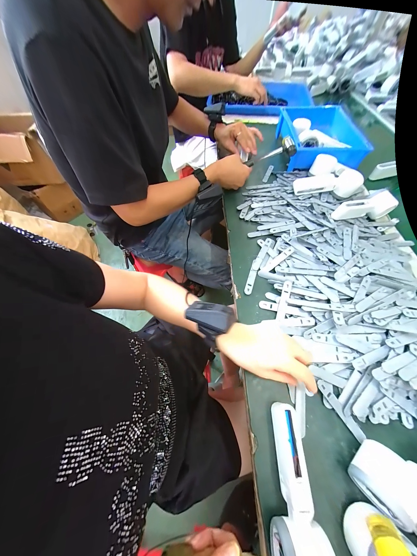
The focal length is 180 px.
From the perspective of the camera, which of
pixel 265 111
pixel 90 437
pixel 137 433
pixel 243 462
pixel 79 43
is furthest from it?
pixel 265 111

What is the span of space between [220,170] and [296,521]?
620 millimetres

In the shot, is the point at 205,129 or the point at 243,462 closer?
the point at 243,462

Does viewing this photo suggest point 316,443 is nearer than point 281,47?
Yes

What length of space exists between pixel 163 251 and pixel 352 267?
54.3 cm

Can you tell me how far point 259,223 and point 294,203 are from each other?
0.387 feet

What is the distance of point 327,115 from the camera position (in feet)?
2.200

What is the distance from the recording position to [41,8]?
22.1 cm

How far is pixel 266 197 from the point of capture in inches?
19.62

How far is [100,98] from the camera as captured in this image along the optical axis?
329 mm

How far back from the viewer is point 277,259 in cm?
39.6

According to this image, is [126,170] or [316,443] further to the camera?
[126,170]

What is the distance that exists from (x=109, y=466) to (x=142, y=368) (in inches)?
3.05

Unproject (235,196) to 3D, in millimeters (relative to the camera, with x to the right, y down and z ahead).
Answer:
(82, -249, 536)

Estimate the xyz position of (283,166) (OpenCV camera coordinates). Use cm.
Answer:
(27.7, -41.2, 64.7)

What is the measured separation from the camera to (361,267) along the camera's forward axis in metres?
0.367

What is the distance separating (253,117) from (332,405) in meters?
1.134

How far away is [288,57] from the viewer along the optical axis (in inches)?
44.83

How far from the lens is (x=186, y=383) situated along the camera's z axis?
40.1 centimetres

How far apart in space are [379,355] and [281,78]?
1581 millimetres

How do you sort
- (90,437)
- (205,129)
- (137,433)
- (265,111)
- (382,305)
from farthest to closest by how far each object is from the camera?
1. (265,111)
2. (205,129)
3. (382,305)
4. (137,433)
5. (90,437)

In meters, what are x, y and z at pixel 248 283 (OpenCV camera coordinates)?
(0.085, 0.013, 0.375)

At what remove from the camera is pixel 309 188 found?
488 mm
